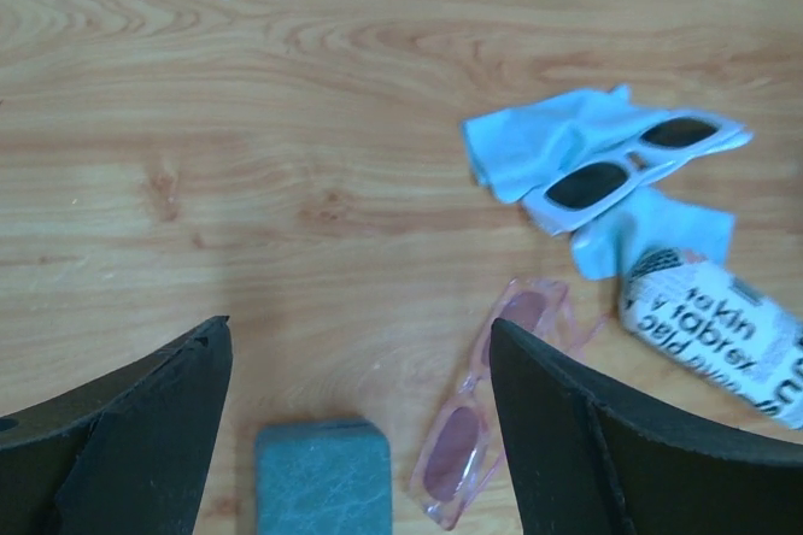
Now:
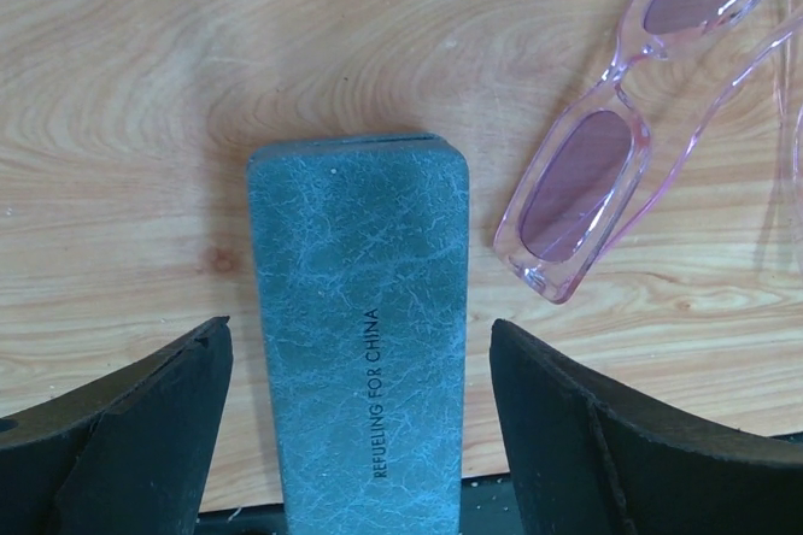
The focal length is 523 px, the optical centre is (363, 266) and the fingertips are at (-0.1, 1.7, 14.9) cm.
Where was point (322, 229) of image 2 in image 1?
[303, 484]
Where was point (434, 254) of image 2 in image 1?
[371, 499]
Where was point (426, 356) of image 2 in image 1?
out of view
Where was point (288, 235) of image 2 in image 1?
[282, 489]
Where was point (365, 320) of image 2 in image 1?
out of view
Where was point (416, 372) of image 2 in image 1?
out of view
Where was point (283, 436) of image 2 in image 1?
out of view
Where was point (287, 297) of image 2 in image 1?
[278, 531]
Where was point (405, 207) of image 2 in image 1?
[353, 469]
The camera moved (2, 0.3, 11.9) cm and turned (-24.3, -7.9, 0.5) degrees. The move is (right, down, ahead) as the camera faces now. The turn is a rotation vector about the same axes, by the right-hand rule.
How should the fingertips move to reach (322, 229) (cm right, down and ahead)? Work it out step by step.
Match in image 1: (303, 484)
Lens distortion: small
Corrected for the turn = (303, 484) rotated by (24.3, 7.9, -0.5) degrees = (379, 250)
Disparity in x = 379 - 322 = 57 px
Pixels from centre = 379 - 363 = 16 px
Depth = (focal length × move right - pixels from centre × move ahead) / disparity = (523 × 2 - 16 × 11.9) / 57 = (1046 - 190.4) / 57 = 855.6 / 57 = 15.0 cm
Right of the camera = (x - centre x) × depth / focal length = (322 - 363) × 15.0 / 523 = -1.2 cm
Down from the camera = (y - centre y) × depth / focal length = (229 - 266) × 15.0 / 523 = -1.1 cm
From the fingertips = (right, down, depth) - fingertips = (-1.2, -1.1, 15.0) - (-0.1, 1.7, 14.9) = (-1.1, -2.8, 0.1) cm
Between the fingers? no
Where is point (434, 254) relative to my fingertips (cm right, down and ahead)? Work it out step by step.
Match in image 1: (371, 499)
Lens distortion: small, but there's too little parallax to triangulate reliably
Depth ≈ 15.8 cm
Right of the camera = (x - centre x) × depth / focal length = (434 - 363) × 15.8 / 523 = 2.1 cm
Down from the camera = (y - centre y) × depth / focal length = (254 - 266) × 15.8 / 523 = -0.4 cm
From the fingertips = (right, down, depth) - fingertips = (2.1, -0.4, 15.8) - (-0.1, 1.7, 14.9) = (2.2, -2.1, 0.9) cm
Between the fingers? no
